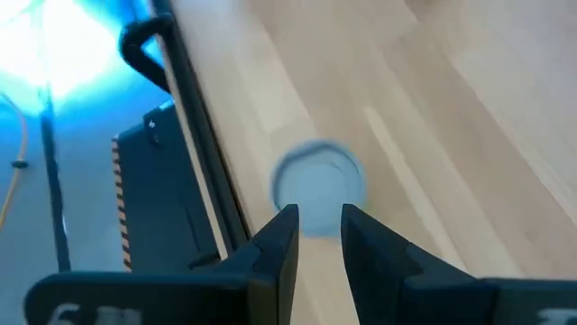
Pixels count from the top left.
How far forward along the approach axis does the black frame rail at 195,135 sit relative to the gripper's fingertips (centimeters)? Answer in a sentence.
To be level with the black frame rail at 195,135, the gripper must still advance 20.1 cm.
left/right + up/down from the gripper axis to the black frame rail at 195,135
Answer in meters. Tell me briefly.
Move 0.111 m to the left and 0.020 m down.
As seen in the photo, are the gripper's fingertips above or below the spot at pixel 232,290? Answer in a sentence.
The gripper's fingertips appear above the spot at pixel 232,290 in the photo.
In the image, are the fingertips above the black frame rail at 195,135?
No.
